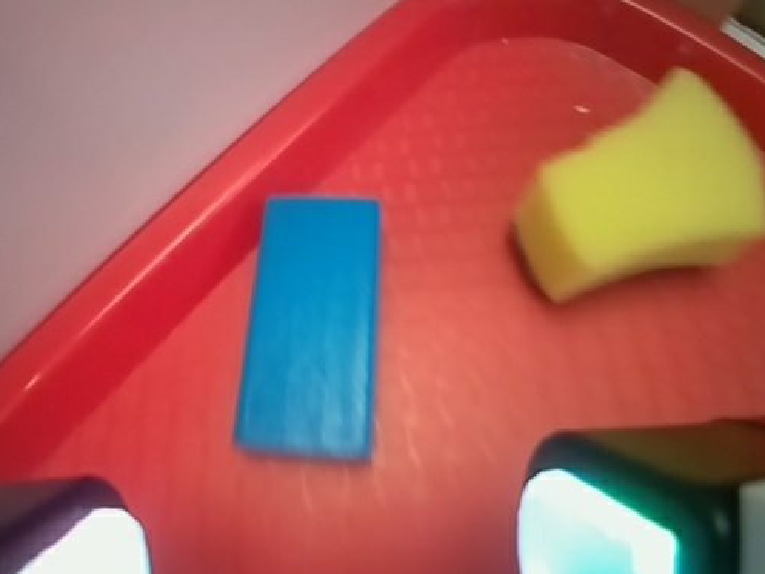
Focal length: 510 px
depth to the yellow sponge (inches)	4
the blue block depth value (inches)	5
